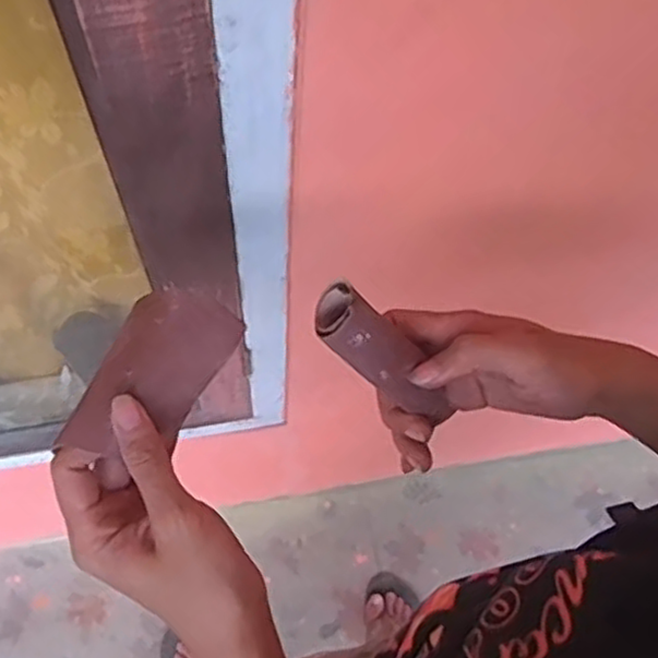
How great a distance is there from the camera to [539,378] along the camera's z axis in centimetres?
41.1

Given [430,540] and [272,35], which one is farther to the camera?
[430,540]

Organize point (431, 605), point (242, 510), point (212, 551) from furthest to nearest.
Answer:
point (242, 510) > point (431, 605) > point (212, 551)

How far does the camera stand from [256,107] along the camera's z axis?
433 mm

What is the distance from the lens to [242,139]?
1.495ft

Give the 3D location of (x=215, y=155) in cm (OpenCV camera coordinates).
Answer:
(-7.1, -10.6, 46.6)

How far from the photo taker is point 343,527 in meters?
1.522

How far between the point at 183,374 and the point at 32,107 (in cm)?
25.2

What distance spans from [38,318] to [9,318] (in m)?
0.040

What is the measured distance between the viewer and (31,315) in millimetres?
873

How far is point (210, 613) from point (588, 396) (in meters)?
0.232

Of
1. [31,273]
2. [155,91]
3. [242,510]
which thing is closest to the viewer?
[155,91]

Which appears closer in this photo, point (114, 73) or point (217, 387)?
point (114, 73)

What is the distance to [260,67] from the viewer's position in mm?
403

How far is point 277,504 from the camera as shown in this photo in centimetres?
149.1

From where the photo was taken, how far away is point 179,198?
0.495 meters

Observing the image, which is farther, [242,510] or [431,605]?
[242,510]

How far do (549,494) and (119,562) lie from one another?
1.359 meters

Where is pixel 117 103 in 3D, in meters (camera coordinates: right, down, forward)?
(-0.114, -0.121, 0.403)

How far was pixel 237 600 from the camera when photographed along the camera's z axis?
359 mm

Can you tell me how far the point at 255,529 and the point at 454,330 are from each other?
3.659ft

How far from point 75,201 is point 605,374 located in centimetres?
43.0

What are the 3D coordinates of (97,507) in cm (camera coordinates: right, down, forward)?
(-11.6, 9.0, 36.5)
